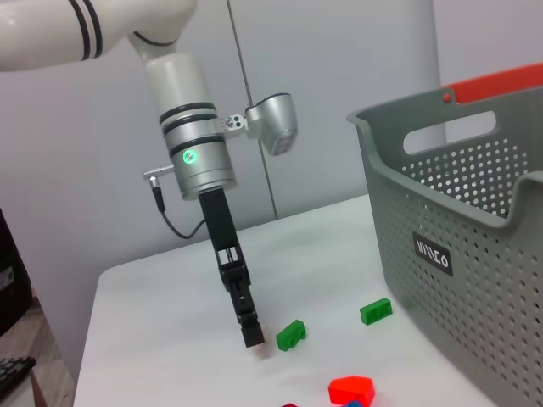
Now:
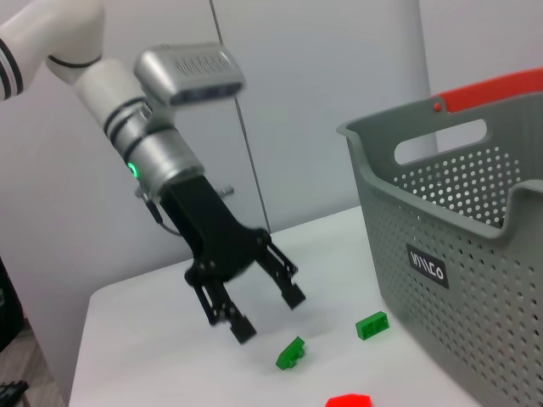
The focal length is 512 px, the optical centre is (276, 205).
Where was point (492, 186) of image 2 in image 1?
[499, 177]
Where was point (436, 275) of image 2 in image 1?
[441, 263]
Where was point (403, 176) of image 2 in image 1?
[411, 166]
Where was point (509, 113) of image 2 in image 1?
[519, 105]
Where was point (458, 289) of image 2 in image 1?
[462, 277]
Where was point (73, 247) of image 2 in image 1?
[83, 227]
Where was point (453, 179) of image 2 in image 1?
[461, 170]
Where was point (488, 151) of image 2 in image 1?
[496, 143]
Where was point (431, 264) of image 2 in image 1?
[436, 252]
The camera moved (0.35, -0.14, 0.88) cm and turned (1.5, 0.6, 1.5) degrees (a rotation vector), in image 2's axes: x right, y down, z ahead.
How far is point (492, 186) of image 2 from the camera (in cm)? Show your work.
Same point in image 1: (499, 177)
Lens distortion: small
With the camera's turn undone = (499, 177) rotated by (-1.5, -0.6, -1.5) degrees = (492, 185)
Parallax in y = 185 - 186 = -1 px, too small to triangulate
Estimated depth: about 59.3 cm
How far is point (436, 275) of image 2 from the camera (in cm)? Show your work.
Same point in image 1: (441, 263)
Lens distortion: small
With the camera's turn undone = (441, 263) rotated by (-1.5, -0.6, -1.5) degrees = (437, 272)
Parallax in y = 272 - 275 = -3 px, too small to triangulate
Estimated depth: about 39.1 cm
